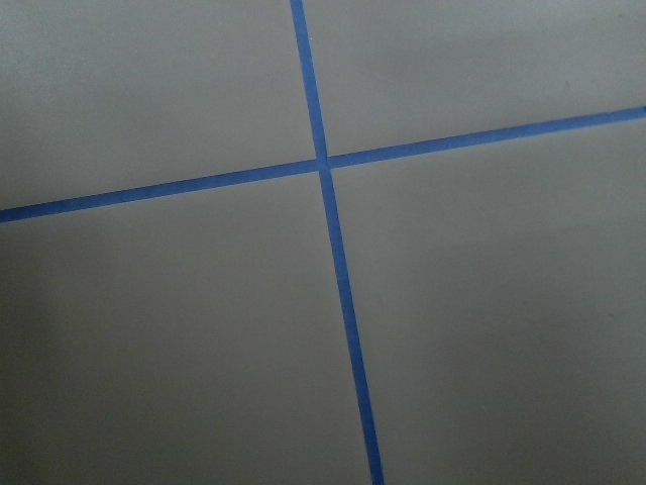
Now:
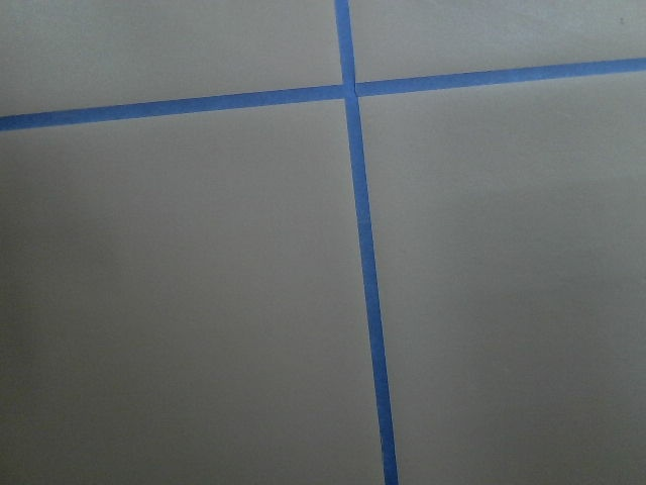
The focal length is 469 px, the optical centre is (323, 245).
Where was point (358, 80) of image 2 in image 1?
[330, 154]
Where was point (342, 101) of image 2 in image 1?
[316, 173]
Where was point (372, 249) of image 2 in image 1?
[351, 302]
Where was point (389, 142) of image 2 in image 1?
[360, 207]
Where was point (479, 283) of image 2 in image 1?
[451, 328]
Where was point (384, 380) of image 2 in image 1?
[368, 421]
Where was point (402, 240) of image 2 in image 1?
[377, 293]
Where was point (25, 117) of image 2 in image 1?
[45, 205]
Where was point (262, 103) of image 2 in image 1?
[247, 180]
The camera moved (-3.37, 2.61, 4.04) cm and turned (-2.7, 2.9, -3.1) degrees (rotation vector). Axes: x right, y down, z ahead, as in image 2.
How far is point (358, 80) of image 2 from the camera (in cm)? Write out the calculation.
Match in image 1: (330, 154)
Lens distortion: small
With the camera's turn undone = (330, 154) rotated by (2.7, -2.9, 3.1) degrees = (312, 131)
Disparity in y = 131 - 80 = 51 px
Pixels from centre = 131 - 245 = -114 px
Depth = (focal length * move down - pixels from centre * move ahead) / disparity = (469 * 2.61 - (-114) * 4.04) / 51 = (1224.09 - (-460.56)) / 51 = 1684.65 / 51 = 33.0 cm
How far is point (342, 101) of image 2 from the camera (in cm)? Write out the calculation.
Match in image 1: (316, 173)
Lens distortion: small
With the camera's turn undone = (316, 173) rotated by (2.7, -2.9, 3.1) degrees = (297, 149)
Disparity in y = 149 - 101 = 48 px
Pixels from centre = 149 - 245 = -96 px
Depth = (focal length * move down - pixels from centre * move ahead) / disparity = (469 * 2.61 - (-96) * 4.04) / 48 = (1224.09 - (-387.84)) / 48 = 1611.93 / 48 = 33.6 cm
